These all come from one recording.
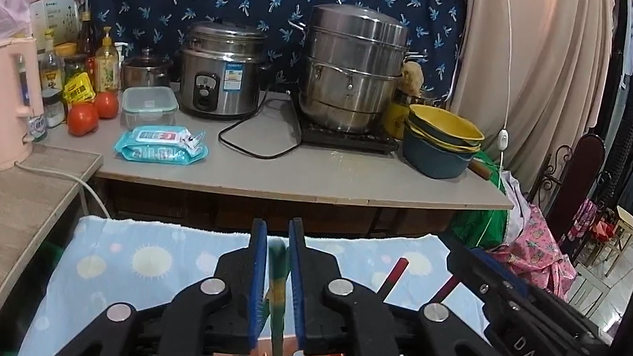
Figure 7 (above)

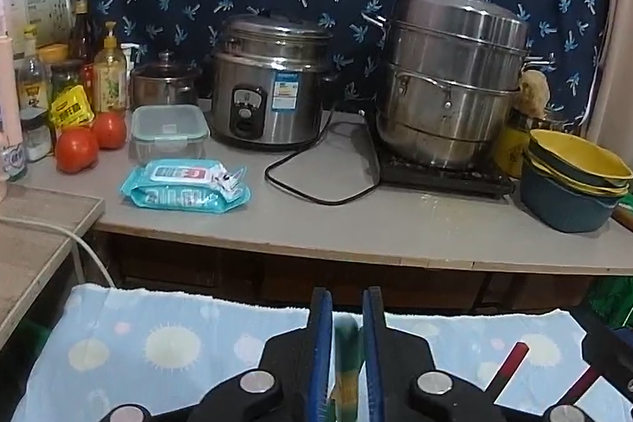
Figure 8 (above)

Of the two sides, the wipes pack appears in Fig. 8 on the left.
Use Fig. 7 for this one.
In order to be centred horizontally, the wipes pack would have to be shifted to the right.
